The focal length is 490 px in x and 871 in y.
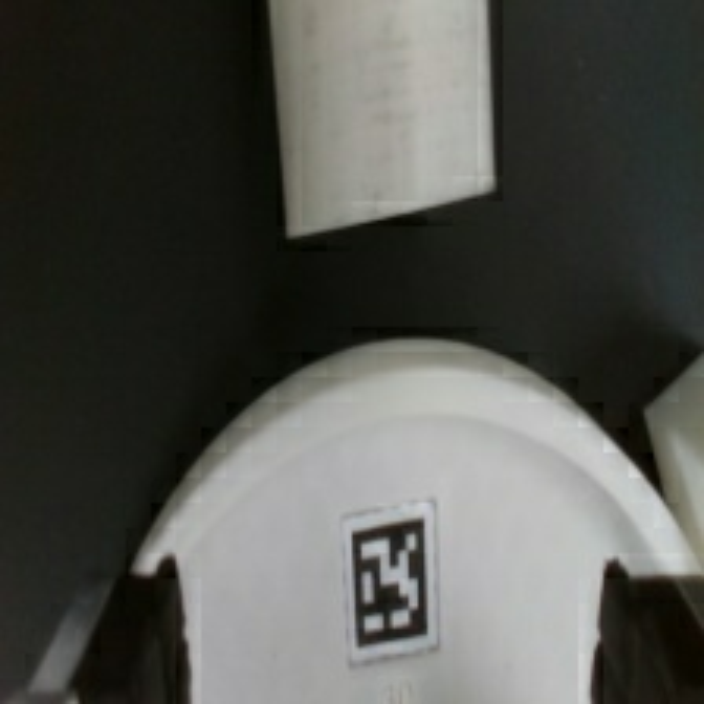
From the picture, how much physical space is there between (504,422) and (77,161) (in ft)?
0.347

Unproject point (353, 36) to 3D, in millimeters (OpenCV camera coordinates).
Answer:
(-1, -28, 79)

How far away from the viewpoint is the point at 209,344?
0.413ft

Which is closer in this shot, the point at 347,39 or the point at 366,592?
the point at 347,39

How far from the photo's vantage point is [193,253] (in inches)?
4.83

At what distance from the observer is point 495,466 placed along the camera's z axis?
0.128m

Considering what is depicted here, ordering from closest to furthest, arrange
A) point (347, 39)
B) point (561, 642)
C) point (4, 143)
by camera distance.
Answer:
point (347, 39) < point (4, 143) < point (561, 642)

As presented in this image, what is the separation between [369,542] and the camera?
5.09 inches

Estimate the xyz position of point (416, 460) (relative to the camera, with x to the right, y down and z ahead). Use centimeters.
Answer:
(1.5, 1.6, 12.6)

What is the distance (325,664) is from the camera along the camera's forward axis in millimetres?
134

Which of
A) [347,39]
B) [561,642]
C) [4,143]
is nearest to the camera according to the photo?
[347,39]

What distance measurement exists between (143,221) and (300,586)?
65 mm

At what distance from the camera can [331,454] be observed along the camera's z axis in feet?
0.406

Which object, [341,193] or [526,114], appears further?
[526,114]

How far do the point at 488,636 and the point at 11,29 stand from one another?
5.72 inches

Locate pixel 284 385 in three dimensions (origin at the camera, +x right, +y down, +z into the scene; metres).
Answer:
(-0.018, 0.005, 0.122)

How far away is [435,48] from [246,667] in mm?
101

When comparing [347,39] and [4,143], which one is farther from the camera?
[4,143]

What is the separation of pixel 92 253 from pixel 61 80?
0.023 metres

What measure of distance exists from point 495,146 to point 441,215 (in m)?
0.016

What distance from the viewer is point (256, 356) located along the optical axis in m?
0.127

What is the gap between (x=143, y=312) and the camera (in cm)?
12.4

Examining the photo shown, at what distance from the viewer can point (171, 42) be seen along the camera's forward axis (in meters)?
0.116
